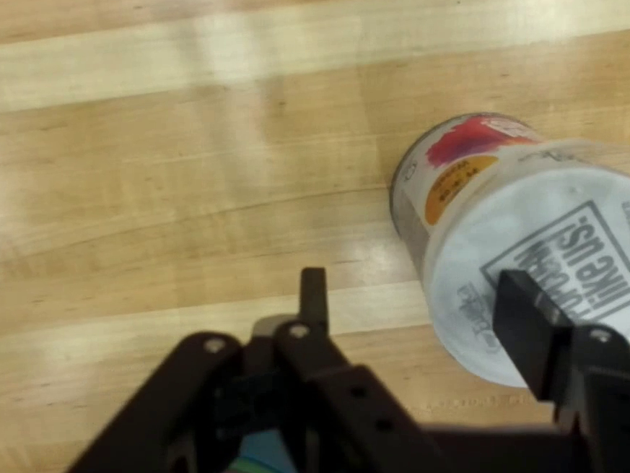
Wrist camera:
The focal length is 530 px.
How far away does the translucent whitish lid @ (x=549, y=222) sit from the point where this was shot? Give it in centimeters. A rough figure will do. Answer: Close to 15 cm.
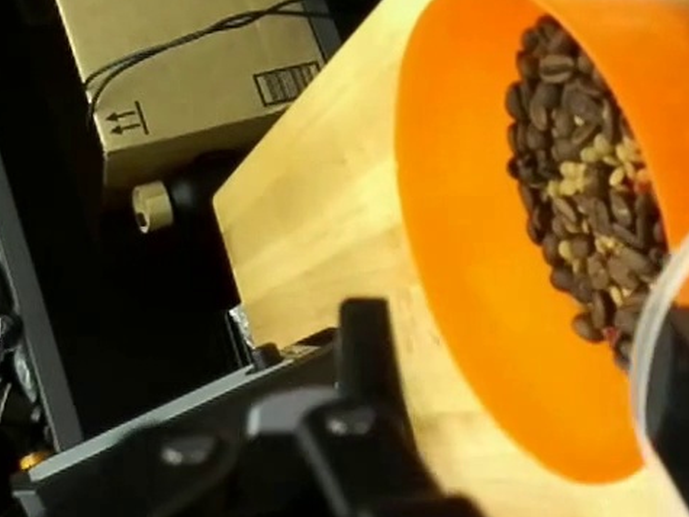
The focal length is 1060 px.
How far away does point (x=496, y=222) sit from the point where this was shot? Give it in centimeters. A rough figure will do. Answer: Close to 29 cm.
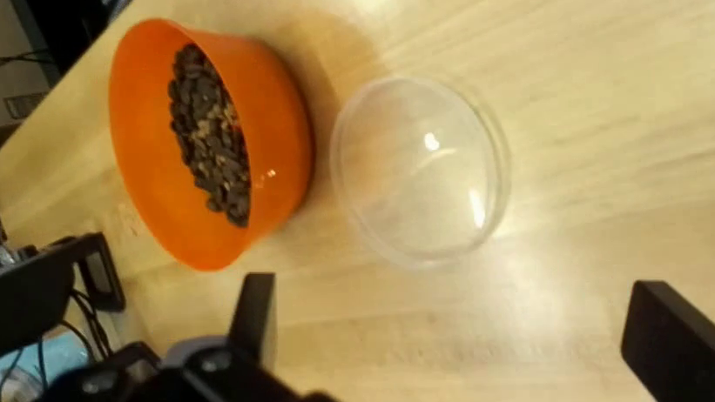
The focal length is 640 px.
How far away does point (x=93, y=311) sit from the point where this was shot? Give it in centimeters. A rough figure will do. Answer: Close to 52 cm.
